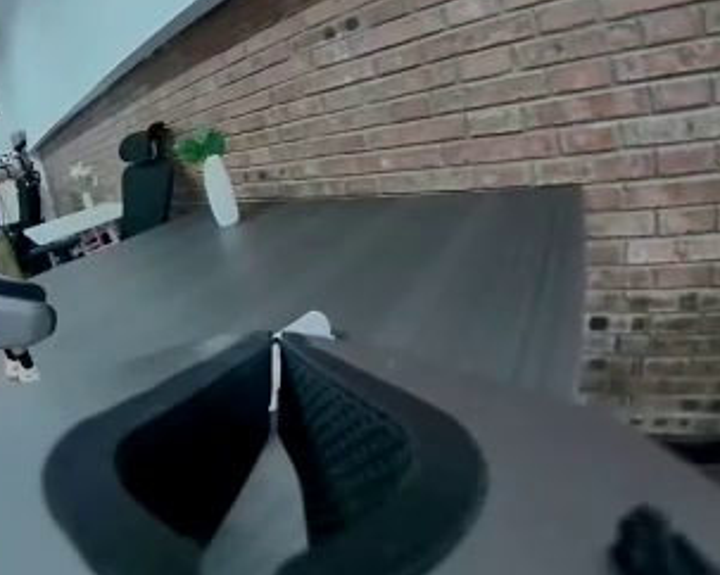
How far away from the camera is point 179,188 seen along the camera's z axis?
4.695 feet

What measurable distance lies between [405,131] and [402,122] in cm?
2.3

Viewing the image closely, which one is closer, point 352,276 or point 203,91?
point 352,276

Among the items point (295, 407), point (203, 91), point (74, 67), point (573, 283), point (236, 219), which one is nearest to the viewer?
point (295, 407)

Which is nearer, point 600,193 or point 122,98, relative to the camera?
point 600,193

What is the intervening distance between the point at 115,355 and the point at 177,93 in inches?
45.51

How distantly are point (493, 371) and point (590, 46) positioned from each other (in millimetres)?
602

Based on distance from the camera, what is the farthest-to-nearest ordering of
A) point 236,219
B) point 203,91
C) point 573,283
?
point 203,91, point 236,219, point 573,283

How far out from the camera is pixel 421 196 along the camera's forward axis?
845 millimetres

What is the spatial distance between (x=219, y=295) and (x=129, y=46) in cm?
117.5

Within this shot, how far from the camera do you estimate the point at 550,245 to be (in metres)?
0.517

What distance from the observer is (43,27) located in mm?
1341

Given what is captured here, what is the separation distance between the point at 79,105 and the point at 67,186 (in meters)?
1.396

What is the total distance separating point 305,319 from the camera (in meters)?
0.413

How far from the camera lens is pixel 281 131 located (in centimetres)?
97.7

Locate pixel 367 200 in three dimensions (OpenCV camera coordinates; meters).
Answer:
(0.022, -0.214, 0.900)

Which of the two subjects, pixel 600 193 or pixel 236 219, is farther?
pixel 236 219

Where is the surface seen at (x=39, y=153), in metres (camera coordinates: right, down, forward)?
(-3.511, -1.231, 2.767)

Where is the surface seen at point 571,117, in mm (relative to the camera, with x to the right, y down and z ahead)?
(424, -291, 618)

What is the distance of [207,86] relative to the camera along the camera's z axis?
3.393ft

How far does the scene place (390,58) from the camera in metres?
0.710

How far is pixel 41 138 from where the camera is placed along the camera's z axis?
2.198 m

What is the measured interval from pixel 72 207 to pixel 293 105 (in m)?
3.076
